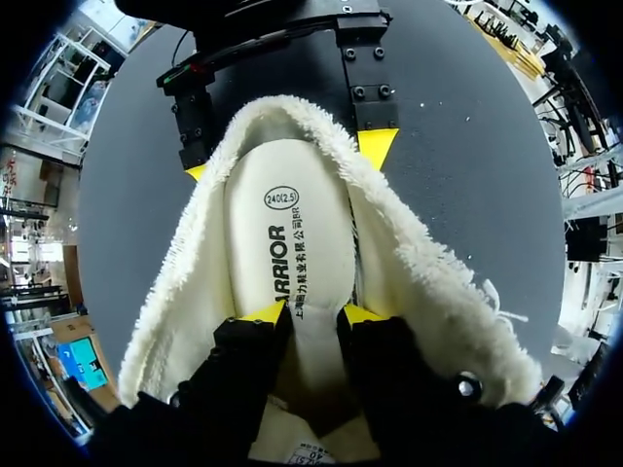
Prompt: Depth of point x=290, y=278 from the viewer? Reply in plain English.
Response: Relative to the camera, point x=290, y=278 sits at a depth of 3.9 in.

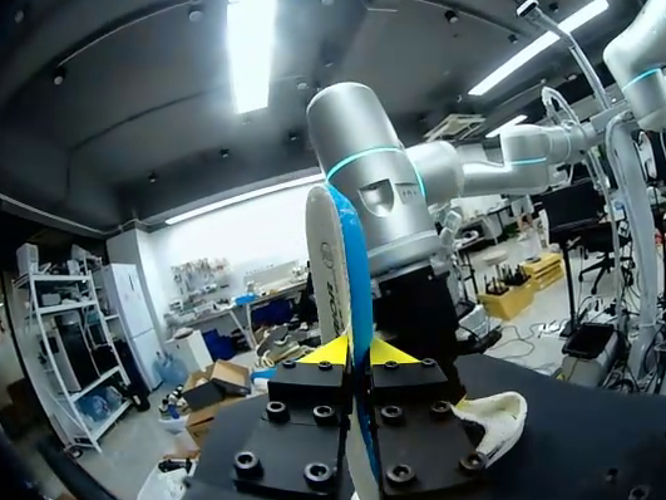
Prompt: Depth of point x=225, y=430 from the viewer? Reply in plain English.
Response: Relative to the camera, point x=225, y=430 sits at a depth of 20.5 in.

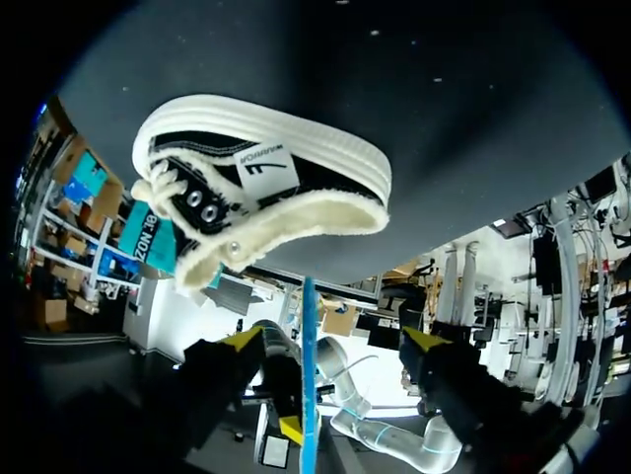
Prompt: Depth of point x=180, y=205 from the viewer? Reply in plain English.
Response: Relative to the camera, point x=180, y=205 sits at a depth of 4.2 in.

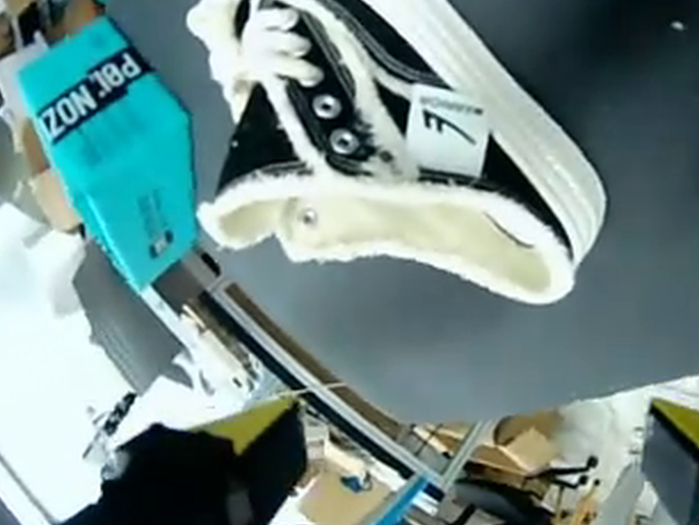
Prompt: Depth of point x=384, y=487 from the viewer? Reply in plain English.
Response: Relative to the camera, point x=384, y=487 sits at a depth of 68.7 in.

